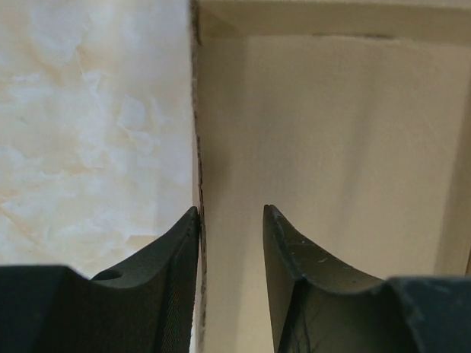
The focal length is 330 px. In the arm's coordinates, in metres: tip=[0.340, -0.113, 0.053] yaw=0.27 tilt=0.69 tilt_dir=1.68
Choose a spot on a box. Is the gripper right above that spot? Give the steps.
Box: at (366, 83)
Where the gripper would land: (224, 191)
Error right in the picture ~ 0.079 m
Error up in the picture ~ 0.061 m
Picture right, in the arm's axes = (cos(yaw), sin(yaw)) = (cos(0.27), sin(0.27)) = (0.964, 0.267)
Picture up, in the arm's axes = (-sin(yaw), cos(yaw)) = (-0.267, 0.964)
Move = error right * picture right + error up * picture up = 0.079 * (0.964, 0.267) + 0.061 * (-0.267, 0.964) = (0.060, 0.080) m
Target = tip + move = (0.340, -0.113) + (0.060, 0.080) = (0.400, -0.033) m
Length of the move = sqrt(0.060**2 + 0.080**2) = 0.100 m
Lined up (within 0.02 m)? 0.100 >= 0.02, so no
